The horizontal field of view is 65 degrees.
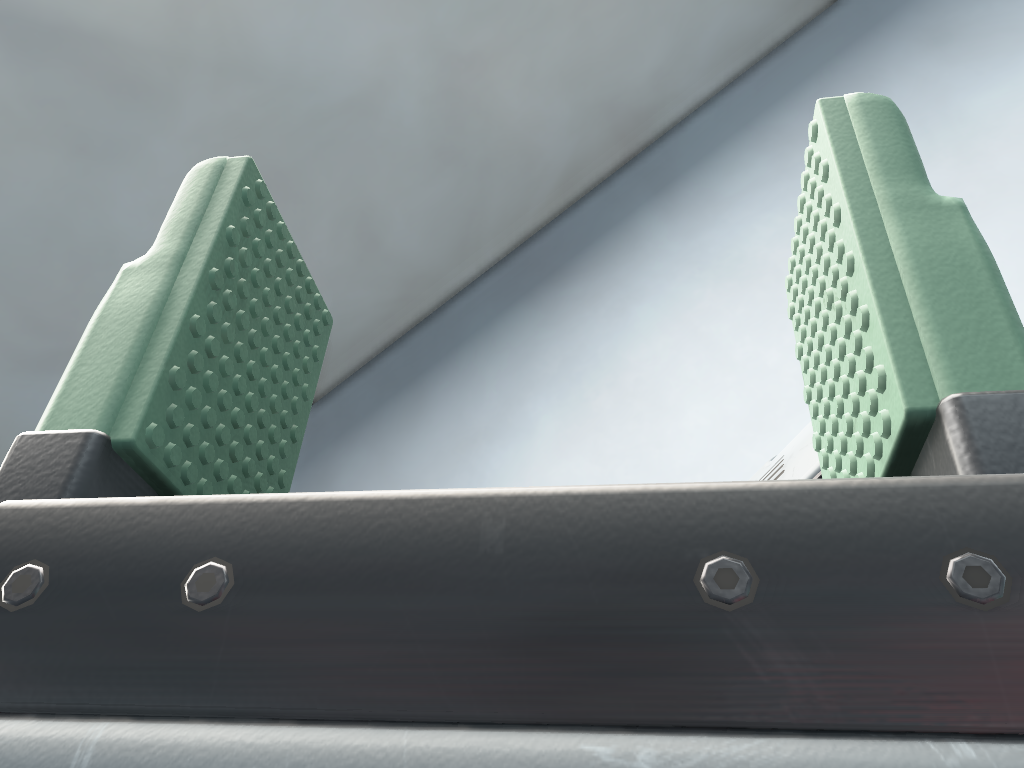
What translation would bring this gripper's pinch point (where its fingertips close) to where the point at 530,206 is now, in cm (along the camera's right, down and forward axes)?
(4.8, -46.8, 211.0)

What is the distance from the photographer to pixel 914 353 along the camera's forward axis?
80 millimetres

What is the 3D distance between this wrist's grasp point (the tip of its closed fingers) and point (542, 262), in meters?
2.16

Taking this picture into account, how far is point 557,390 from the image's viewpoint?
6.795 ft

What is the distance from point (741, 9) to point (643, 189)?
513mm

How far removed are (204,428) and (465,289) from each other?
225.3 cm

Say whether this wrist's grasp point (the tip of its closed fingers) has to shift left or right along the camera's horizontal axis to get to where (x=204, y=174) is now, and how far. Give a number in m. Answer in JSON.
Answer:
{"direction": "left", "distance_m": 0.049}

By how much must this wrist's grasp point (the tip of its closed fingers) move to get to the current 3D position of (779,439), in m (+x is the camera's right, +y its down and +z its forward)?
(0.590, 0.149, 1.660)

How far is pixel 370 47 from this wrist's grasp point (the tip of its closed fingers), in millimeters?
1734

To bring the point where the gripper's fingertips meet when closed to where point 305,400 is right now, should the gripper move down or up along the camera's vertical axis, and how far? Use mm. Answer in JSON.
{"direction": "down", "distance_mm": 28}

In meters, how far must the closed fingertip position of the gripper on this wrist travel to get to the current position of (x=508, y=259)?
2.22

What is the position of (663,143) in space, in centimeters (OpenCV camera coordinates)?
(42.7, -67.8, 227.1)

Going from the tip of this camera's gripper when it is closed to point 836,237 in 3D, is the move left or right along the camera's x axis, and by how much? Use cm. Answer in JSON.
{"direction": "right", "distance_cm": 3.6}

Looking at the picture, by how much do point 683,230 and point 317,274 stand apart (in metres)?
0.96

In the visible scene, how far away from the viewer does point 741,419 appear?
72.57 inches

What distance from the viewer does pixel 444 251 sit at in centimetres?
220.5

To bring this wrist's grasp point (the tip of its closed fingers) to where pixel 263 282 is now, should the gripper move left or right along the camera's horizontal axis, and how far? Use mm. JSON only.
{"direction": "left", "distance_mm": 41}

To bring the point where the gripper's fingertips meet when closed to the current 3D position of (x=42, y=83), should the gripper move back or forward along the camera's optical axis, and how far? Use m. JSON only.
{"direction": "forward", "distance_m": 1.321}

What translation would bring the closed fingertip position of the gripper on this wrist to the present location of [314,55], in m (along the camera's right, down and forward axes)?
(-0.408, -0.647, 1.520)

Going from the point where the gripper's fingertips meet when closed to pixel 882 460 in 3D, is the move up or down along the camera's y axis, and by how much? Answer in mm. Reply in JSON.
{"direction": "down", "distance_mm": 33}
